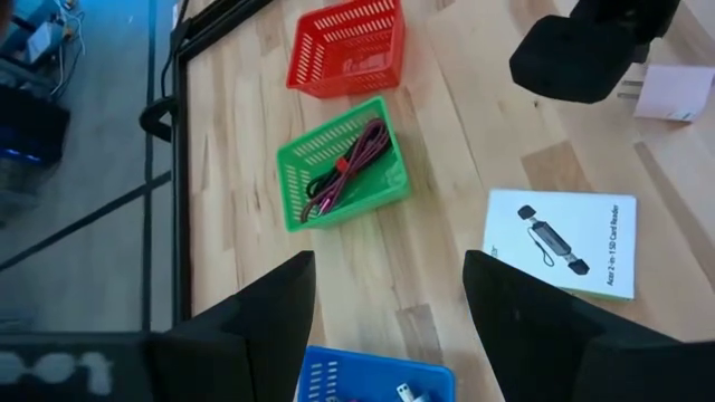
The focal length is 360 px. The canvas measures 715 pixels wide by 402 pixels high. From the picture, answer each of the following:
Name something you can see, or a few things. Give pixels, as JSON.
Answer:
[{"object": "dark red cable", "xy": [349, 168]}]

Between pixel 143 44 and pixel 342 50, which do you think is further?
pixel 143 44

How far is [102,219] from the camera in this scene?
237.9 cm

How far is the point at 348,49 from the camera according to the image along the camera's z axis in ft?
1.697

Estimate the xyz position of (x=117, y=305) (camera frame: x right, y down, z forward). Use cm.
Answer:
(-140.4, 58.3, 207.5)

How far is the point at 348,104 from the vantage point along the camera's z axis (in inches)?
19.32

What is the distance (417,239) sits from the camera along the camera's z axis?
396mm

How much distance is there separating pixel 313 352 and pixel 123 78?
318.2cm

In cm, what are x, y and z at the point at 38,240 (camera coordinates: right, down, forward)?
(-244.9, 27.2, 272.3)

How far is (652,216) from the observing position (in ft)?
0.988

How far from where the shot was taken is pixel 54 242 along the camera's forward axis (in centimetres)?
261.1

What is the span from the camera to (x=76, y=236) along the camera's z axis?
8.141ft

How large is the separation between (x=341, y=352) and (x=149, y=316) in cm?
199.1

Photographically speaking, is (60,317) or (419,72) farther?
(60,317)

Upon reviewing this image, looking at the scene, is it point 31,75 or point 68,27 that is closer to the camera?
point 31,75

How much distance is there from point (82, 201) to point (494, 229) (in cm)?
306.9

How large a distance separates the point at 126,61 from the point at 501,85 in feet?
10.694

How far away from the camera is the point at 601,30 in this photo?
0.211 metres
